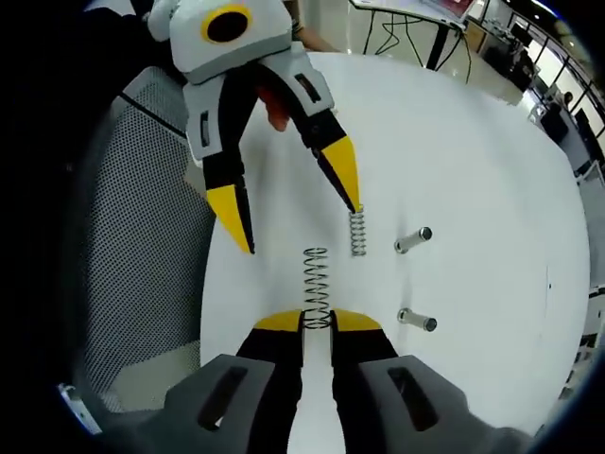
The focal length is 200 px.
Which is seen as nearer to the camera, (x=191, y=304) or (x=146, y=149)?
(x=146, y=149)

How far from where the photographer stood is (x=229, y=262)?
0.21 metres

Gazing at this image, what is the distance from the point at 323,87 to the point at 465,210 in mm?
228

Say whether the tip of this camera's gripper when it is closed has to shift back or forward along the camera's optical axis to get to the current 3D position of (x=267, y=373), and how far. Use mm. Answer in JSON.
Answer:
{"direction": "back", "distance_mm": 75}

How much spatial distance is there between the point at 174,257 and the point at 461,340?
0.36m

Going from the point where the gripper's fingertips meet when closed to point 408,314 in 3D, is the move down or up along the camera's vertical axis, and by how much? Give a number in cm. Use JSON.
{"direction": "down", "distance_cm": 2.4}

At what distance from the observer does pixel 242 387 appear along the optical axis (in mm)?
43

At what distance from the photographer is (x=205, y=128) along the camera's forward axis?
112 millimetres

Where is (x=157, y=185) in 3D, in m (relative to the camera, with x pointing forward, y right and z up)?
(0.176, -0.172, 0.045)

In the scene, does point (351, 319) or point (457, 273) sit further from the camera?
point (457, 273)

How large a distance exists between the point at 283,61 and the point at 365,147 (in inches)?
6.50

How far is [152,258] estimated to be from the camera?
174 mm

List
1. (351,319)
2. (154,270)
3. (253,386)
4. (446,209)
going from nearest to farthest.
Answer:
(253,386) → (351,319) → (154,270) → (446,209)

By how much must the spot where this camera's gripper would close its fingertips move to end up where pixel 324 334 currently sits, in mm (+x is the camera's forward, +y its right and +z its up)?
(52, 11, -45)

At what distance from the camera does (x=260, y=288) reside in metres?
0.20

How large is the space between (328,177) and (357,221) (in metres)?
0.09

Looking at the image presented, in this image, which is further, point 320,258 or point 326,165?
point 320,258

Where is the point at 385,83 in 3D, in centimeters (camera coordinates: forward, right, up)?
(28.3, 14.0, 26.3)

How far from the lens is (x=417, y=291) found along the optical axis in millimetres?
182

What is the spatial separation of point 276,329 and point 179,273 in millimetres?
191

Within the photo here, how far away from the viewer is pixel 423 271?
7.37 inches

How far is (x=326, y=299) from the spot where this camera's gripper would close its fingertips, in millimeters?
65

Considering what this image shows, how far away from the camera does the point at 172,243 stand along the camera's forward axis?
0.655 ft

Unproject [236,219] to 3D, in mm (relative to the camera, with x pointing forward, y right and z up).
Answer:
(123, -46, 4)

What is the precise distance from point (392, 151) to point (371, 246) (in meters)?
0.13

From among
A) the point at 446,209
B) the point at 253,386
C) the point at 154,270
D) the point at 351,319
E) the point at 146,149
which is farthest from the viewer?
the point at 446,209

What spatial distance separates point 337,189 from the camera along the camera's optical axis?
0.13 metres
